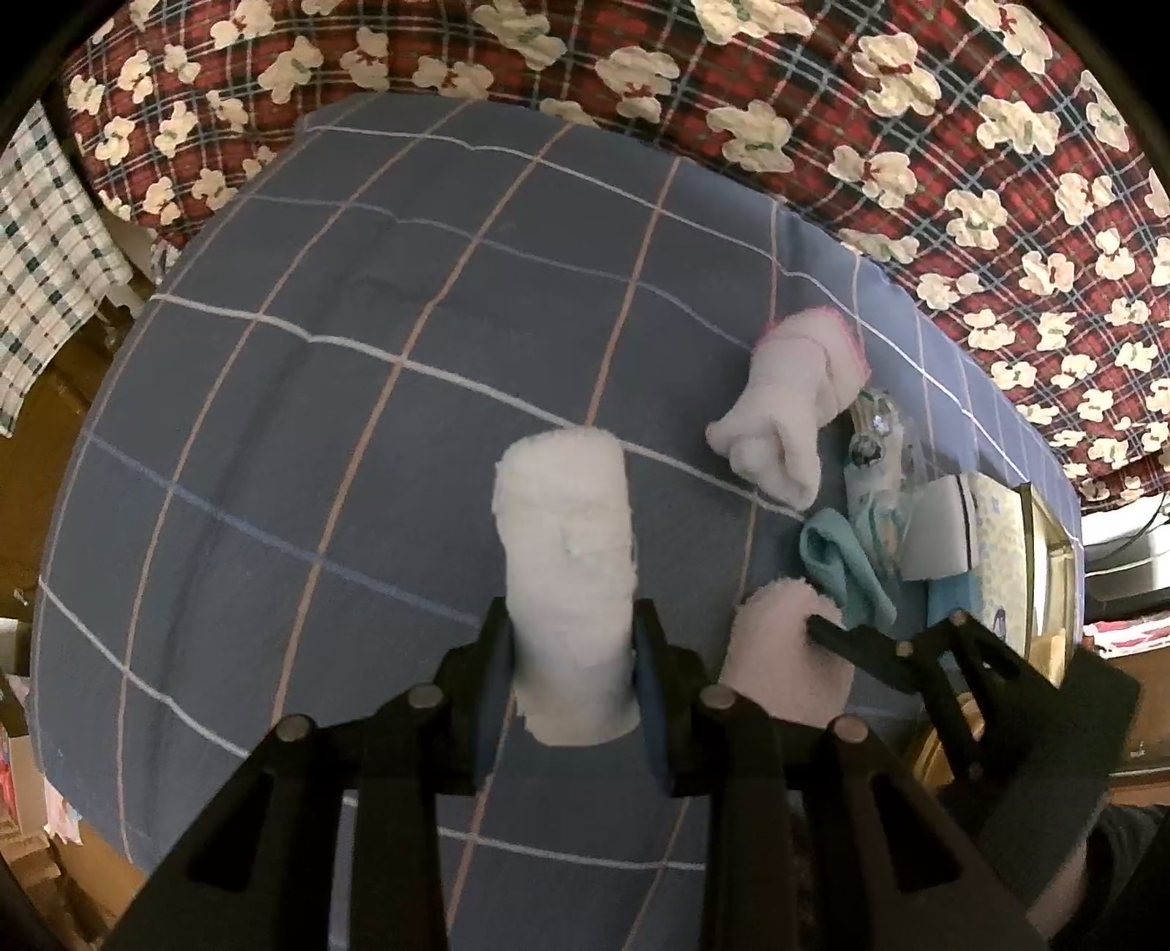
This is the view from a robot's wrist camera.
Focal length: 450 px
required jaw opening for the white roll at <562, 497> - 3.2 centimeters
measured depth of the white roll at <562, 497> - 10.5 centimeters
